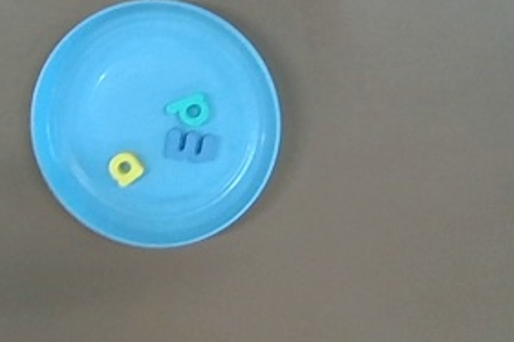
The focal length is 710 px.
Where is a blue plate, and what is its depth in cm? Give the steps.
Pixel: (154, 81)
Opposite edges: (32, 123), (280, 123)
Span in the image = 280 - 32 = 248 px
True span ≈ 19.7 cm
Depth = focal length · true span / span in the image = 710 · 19.7 / 248 = 56.4 cm
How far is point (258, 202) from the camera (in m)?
0.589
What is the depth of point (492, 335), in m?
0.595
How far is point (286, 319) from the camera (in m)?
0.601
